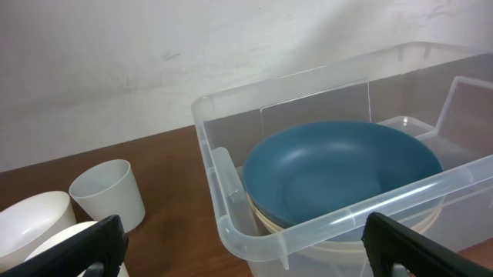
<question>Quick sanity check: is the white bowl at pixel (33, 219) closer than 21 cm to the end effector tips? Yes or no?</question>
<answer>no</answer>
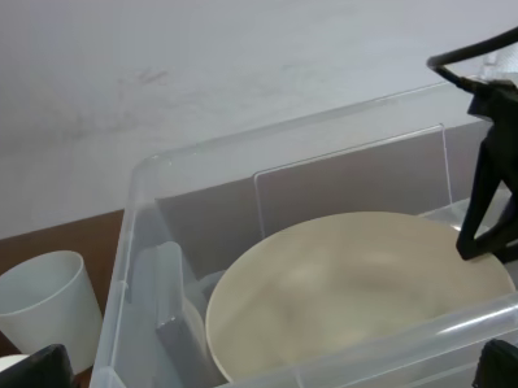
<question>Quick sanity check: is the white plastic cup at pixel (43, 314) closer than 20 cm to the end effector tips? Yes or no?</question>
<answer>no</answer>
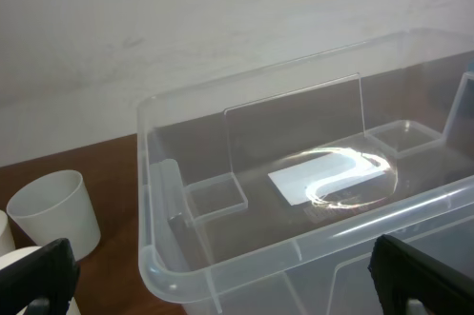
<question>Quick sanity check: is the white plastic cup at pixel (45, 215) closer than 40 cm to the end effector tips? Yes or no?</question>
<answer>yes</answer>
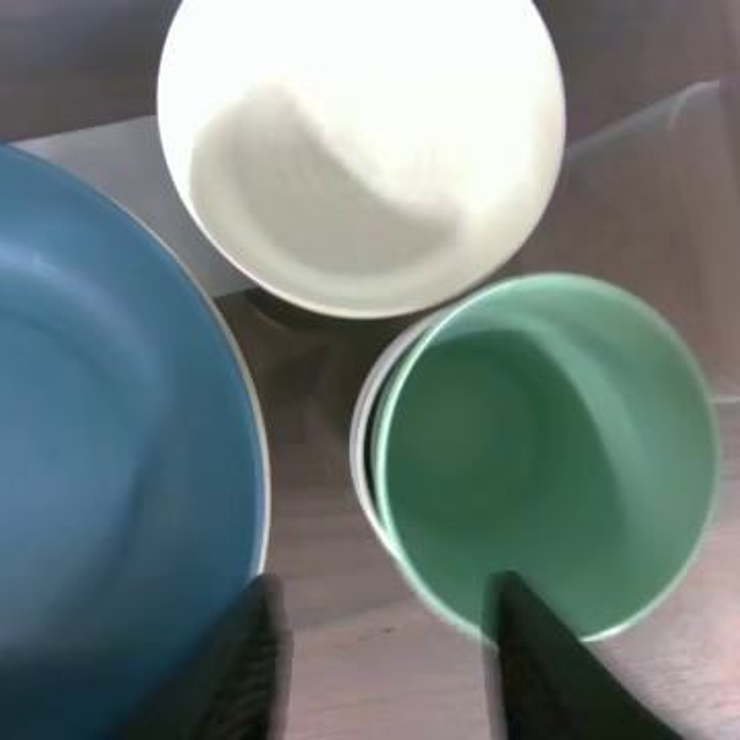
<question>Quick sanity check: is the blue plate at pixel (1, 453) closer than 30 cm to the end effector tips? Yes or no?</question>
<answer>yes</answer>
